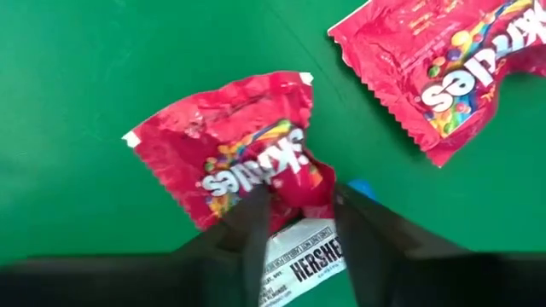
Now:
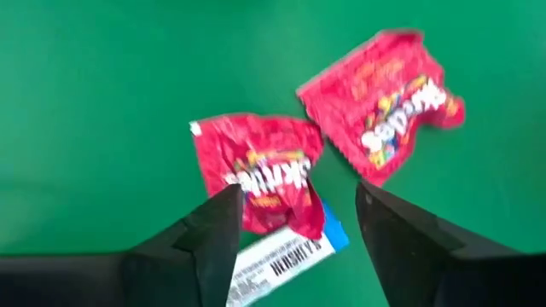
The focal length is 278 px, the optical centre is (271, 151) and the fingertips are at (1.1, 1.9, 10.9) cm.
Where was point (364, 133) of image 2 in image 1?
[427, 86]
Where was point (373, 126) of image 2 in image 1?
[441, 75]
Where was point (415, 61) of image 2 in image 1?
out of view
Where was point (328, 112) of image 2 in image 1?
[374, 59]
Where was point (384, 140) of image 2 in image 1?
[456, 95]
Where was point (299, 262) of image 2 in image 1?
[330, 262]
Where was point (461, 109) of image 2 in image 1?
out of view
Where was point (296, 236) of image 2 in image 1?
[323, 228]
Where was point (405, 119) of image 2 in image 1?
[493, 62]
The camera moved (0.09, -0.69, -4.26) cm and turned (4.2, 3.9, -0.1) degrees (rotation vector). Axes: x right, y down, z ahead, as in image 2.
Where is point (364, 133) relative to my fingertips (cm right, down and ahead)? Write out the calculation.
Same point in image 1: (427, 86)
Lens distortion: small
Without the rotation = (427, 86) rotated by (-4.2, -3.9, 0.1) degrees = (401, 109)
Parallax in x = 401 − 364 = 37 px
Pixels from centre = 401 − 271 = 130 px
Depth = (focal length × move right − pixels from centre × move ahead) / parallax = (278 × 0.09 − 130 × (-4.26)) / 37 = (25.02 − (-553.8)) / 37 = 578.82 / 37 = 15.6 cm
Right of the camera = (x − centre x) × depth / focal length = (364 − 271) × 15.6 / 278 = 5.2 cm
Down from the camera = (y − centre y) × depth / focal length = (133 − 151) × 15.6 / 278 = -1.0 cm
Offset = (right, down, depth) − fingertips = (5.2, -1.0, 15.6) − (1.1, 1.9, 10.9) = (4.1, -2.9, 4.7) cm
Would the fingertips close on that exact spot? no
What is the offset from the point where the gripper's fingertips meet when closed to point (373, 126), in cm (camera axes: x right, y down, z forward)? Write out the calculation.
Same point in image 1: (441, 75)
Lens distortion: small
Without the rotation = (441, 75) rotated by (-4.2, -3.9, 0.1) degrees = (414, 99)
Parallax in x = 414 − 373 = 41 px
Pixels from centre = 414 − 271 = 143 px
Depth = (focal length × move right − pixels from centre × move ahead) / parallax = (278 × 0.09 − 143 × (-4.26)) / 41 = (25.02 − (-609.18)) / 41 = 634.2 / 41 = 15.5 cm
Right of the camera = (x − centre x) × depth / focal length = (373 − 271) × 15.5 / 278 = 5.7 cm
Down from the camera = (y − centre y) × depth / focal length = (126 − 151) × 15.5 / 278 = -1.4 cm
Offset = (right, down, depth) − fingertips = (5.7, -1.4, 15.5) − (1.1, 1.9, 10.9) = (4.6, -3.3, 4.6) cm
Would the fingertips close on that exact spot? no
